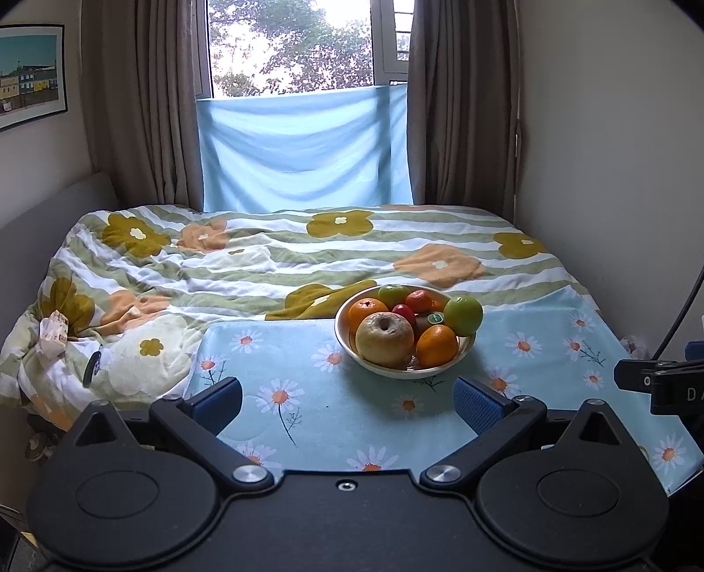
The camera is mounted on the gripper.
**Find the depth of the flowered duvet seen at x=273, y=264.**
42.5 in.

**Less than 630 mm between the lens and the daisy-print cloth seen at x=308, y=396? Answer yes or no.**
Yes.

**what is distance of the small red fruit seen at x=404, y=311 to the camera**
17.7 in.

